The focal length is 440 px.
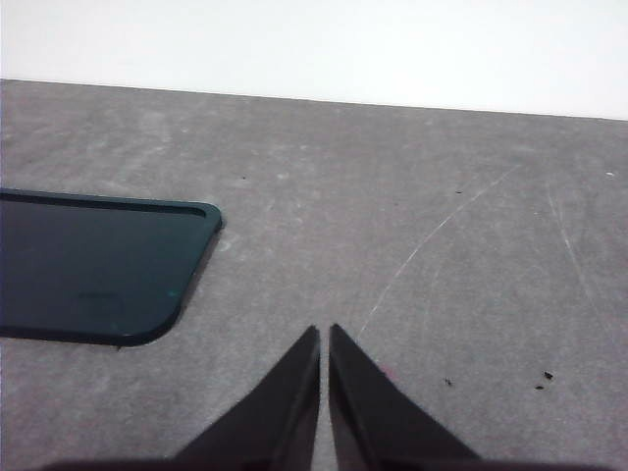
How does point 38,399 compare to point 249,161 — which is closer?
point 38,399

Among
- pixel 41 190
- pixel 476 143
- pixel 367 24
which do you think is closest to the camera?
pixel 41 190

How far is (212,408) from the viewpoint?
23.2 cm

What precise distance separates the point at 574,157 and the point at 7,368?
0.584m

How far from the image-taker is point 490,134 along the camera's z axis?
58.8 cm

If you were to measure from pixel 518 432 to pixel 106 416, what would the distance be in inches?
8.27

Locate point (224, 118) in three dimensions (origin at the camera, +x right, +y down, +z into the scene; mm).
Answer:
(-131, -156, 595)

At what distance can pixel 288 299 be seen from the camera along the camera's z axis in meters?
0.303

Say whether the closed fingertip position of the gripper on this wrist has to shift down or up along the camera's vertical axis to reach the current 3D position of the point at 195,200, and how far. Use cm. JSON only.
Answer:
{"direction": "up", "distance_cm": 6.1}

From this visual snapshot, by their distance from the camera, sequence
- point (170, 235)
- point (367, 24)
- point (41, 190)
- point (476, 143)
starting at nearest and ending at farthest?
point (170, 235) → point (41, 190) → point (476, 143) → point (367, 24)

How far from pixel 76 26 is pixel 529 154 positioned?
2.135 feet

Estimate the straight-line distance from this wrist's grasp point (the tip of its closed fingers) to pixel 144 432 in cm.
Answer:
14.7

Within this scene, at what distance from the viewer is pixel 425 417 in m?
0.077

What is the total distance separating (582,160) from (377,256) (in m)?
0.340

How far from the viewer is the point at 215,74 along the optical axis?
0.667 m

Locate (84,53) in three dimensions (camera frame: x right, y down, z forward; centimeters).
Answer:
(-35.4, -27.1, 66.4)

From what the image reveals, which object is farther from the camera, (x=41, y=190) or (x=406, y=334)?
(x=41, y=190)

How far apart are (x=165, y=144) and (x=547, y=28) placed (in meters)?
0.524

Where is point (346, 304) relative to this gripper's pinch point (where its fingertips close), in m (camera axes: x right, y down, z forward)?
(0.016, 0.018, 0.178)

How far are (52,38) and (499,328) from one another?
723 millimetres

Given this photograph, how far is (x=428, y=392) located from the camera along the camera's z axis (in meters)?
0.245

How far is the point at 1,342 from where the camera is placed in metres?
0.261

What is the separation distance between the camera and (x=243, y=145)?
52.1 centimetres

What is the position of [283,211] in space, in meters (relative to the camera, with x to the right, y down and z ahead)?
(-0.035, -0.021, 0.401)

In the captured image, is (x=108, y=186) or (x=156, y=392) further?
(x=108, y=186)

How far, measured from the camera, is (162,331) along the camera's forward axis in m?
0.274

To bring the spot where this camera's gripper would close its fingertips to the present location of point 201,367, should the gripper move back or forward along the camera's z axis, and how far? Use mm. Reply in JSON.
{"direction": "forward", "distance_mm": 130}
